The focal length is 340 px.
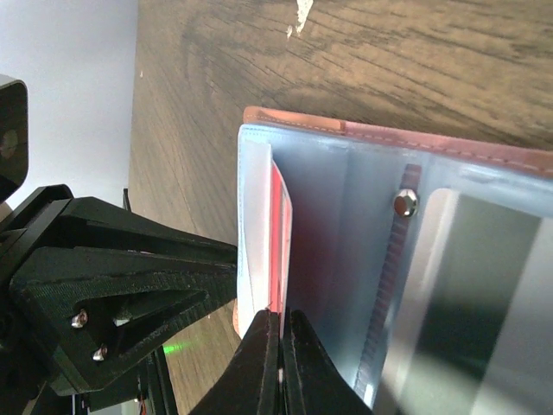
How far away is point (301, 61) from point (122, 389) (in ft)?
1.31

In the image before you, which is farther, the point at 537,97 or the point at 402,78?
the point at 402,78

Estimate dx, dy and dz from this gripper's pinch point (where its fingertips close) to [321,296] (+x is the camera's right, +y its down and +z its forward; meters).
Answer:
(0.013, -0.007, 0.010)

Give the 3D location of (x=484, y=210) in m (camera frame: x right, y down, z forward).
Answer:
(0.039, 0.001, 0.062)

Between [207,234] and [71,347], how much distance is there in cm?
9.3

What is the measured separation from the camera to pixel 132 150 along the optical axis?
46.8cm

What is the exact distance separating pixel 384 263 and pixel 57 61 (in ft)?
1.66

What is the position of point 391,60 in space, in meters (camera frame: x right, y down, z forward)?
(0.029, -0.036, 0.082)

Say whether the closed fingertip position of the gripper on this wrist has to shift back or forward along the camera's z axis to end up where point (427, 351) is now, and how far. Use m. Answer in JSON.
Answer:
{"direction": "back", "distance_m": 0.020}

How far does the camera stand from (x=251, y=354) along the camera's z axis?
66mm

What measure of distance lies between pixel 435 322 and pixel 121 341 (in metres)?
0.13

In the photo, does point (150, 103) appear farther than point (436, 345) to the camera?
Yes

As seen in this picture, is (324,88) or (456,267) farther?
(324,88)

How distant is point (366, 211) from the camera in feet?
0.29

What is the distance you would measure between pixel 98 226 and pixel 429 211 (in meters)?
0.13

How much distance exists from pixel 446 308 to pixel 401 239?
1.7 cm

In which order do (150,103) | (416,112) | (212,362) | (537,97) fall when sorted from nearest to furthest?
1. (537,97)
2. (416,112)
3. (212,362)
4. (150,103)

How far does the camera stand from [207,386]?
0.22 m

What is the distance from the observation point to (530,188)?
0.06m

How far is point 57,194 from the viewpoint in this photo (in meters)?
0.17

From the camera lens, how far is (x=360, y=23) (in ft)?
0.29

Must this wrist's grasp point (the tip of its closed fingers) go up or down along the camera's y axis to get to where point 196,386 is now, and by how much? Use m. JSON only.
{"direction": "down", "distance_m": 0.095}

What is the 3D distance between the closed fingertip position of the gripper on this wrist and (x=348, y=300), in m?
0.02

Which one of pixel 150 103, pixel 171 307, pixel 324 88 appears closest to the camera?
pixel 324 88

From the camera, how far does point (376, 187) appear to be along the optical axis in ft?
0.28

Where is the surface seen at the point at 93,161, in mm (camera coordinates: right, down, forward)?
(-287, -73, 531)

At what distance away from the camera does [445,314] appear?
0.07 meters
